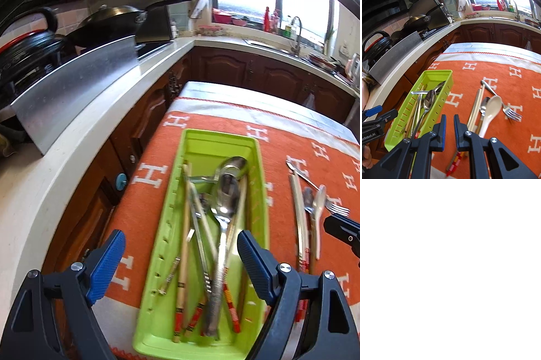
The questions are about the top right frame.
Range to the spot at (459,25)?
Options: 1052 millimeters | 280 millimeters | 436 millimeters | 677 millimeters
677 millimeters
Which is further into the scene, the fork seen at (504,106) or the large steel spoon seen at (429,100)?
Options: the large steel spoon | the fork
the large steel spoon
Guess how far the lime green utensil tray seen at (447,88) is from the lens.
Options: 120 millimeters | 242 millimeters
242 millimeters
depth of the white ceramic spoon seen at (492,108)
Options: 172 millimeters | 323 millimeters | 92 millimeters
172 millimeters
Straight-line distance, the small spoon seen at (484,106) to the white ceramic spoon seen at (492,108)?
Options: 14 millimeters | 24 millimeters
24 millimeters
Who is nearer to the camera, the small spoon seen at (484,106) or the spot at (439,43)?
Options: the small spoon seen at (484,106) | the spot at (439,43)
the small spoon seen at (484,106)
